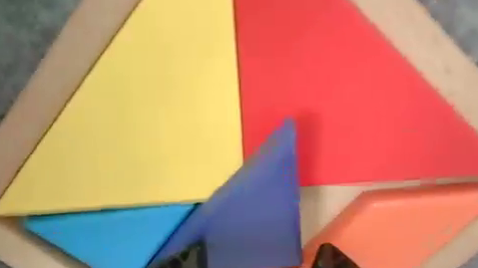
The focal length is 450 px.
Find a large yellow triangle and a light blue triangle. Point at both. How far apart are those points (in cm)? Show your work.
Large yellow triangle: at (153, 117), depth ≈ 12.4 cm
Light blue triangle: at (109, 237), depth ≈ 14.0 cm
Gap across the image ≈ 3.9 cm
Depth gap = 14.0 - 12.4 = 1.6 cm
Total distance = √(gap across the image² + depth gap²) = √(3.9² + 1.6²) = 4.2 cm
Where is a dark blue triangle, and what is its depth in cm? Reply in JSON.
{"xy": [253, 217], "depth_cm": 12.9}
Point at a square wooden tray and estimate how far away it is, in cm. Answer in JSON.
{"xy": [46, 97], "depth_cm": 12.4}
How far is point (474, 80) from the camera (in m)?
0.12
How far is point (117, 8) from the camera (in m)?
0.11
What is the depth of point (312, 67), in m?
0.12
